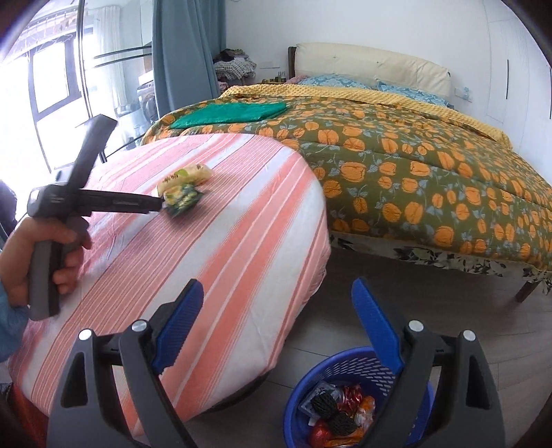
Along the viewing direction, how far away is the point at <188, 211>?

9 inches

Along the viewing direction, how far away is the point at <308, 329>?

22 inches

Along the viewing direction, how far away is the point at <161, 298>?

6 inches

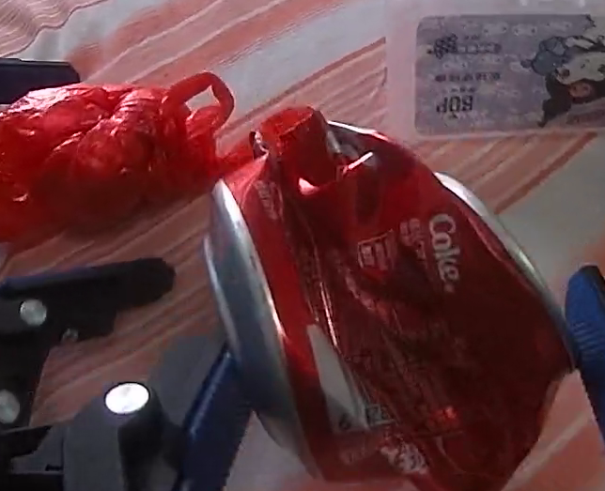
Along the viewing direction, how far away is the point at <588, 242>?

6 inches

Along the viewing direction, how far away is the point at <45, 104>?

7 inches

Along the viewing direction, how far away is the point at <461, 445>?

4 inches

